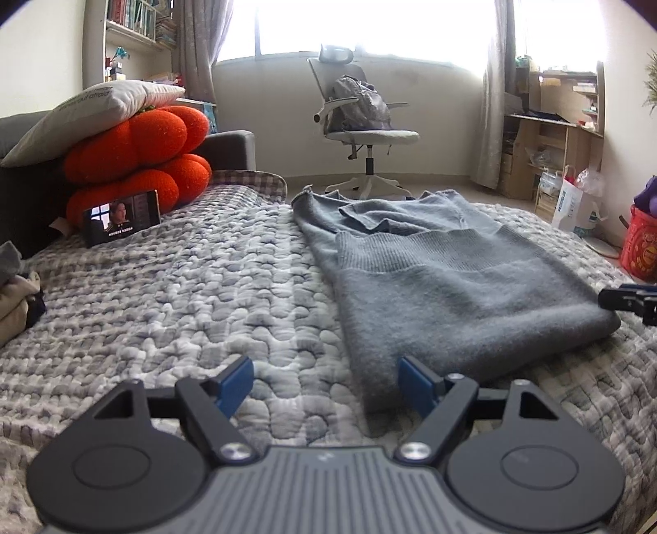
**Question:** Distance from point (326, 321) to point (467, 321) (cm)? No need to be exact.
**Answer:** 10 centimeters.

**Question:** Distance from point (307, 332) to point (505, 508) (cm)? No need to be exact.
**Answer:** 18 centimeters.

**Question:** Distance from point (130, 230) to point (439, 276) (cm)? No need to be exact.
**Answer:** 51 centimeters.

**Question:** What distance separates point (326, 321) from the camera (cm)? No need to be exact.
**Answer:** 22 centimeters.

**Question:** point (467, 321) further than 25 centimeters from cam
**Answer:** Nope.

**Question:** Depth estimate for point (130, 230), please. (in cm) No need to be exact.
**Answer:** 46 centimeters.

